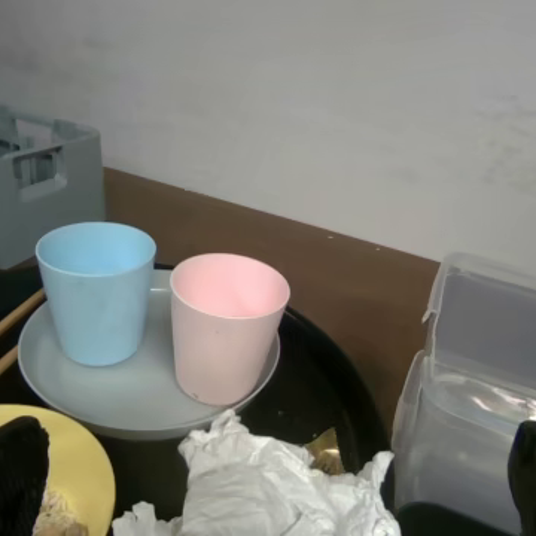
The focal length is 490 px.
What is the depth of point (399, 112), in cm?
55.8
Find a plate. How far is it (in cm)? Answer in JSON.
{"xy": [122, 396], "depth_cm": 32.9}
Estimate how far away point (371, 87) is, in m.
0.558
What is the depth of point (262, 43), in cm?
58.2
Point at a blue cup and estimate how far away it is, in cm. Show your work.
Pixel: (96, 253)
Endpoints: (96, 222), (96, 365)
Apparent size = 365 − 222 = 143 px
Real size ≈ 10.3 cm
Distance = focal length × real size ÷ apparent size = 490 × 10.3 ÷ 143 = 35.3 cm
